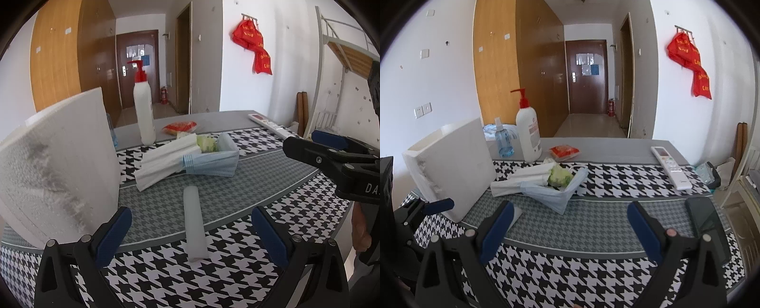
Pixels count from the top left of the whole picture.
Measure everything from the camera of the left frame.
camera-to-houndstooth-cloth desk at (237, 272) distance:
124 mm
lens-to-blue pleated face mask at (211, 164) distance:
227 mm
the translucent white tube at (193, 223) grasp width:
23 mm
